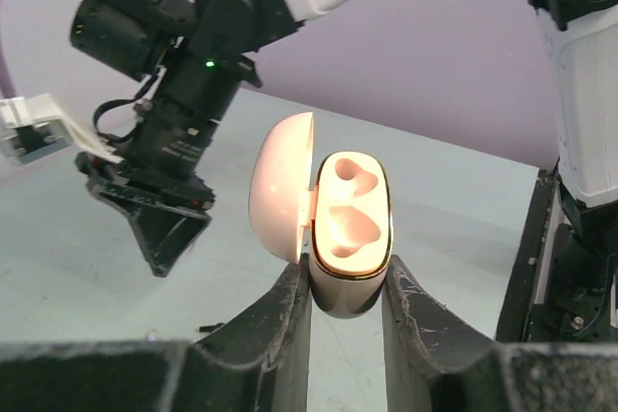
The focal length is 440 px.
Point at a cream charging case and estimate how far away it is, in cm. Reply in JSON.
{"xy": [342, 209], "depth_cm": 12.6}
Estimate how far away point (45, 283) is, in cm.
48.7
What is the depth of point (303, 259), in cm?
13.5
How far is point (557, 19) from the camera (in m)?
0.322
